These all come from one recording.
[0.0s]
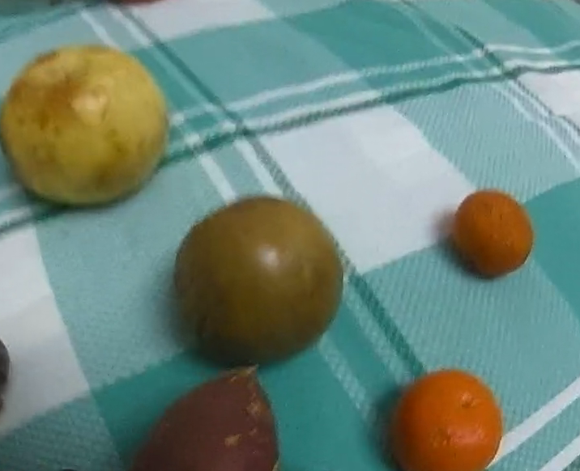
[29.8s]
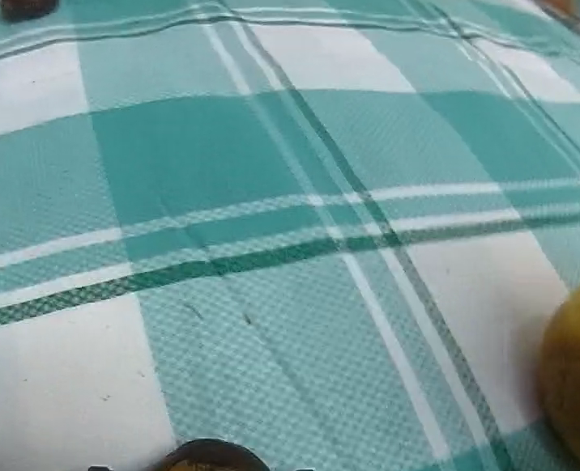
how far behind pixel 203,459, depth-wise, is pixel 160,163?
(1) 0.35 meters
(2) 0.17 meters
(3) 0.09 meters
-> (3)
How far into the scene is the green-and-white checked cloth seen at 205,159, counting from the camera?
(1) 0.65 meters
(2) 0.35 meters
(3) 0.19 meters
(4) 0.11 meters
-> (3)
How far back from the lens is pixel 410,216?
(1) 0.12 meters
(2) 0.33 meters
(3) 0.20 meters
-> (3)
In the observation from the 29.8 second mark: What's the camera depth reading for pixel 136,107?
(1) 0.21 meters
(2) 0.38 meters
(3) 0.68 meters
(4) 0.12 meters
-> (1)
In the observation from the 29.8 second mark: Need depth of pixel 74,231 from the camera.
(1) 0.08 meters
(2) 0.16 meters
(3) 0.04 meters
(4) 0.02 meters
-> (2)
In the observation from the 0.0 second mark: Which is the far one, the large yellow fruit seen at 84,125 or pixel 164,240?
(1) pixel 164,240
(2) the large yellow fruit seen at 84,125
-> (1)
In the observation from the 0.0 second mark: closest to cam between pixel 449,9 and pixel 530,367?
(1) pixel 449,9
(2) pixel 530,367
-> (2)
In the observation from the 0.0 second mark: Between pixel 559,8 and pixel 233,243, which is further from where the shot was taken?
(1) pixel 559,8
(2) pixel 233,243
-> (1)
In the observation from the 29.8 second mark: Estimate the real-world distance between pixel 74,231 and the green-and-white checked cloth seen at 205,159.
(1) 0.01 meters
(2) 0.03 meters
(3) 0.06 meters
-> (3)
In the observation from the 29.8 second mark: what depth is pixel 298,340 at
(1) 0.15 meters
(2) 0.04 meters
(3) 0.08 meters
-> (1)
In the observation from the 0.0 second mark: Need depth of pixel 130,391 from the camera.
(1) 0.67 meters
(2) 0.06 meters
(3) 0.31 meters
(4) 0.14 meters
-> (4)
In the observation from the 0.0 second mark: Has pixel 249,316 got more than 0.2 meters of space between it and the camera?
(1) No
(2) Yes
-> (1)
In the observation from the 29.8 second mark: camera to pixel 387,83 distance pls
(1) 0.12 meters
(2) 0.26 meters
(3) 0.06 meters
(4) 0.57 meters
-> (2)
